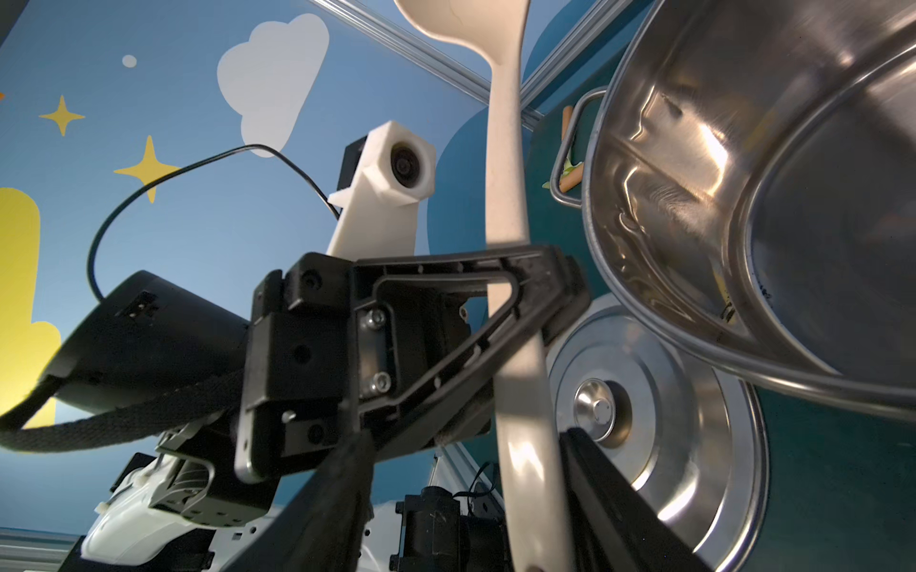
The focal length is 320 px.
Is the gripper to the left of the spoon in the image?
Yes.
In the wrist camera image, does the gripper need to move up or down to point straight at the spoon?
Up.
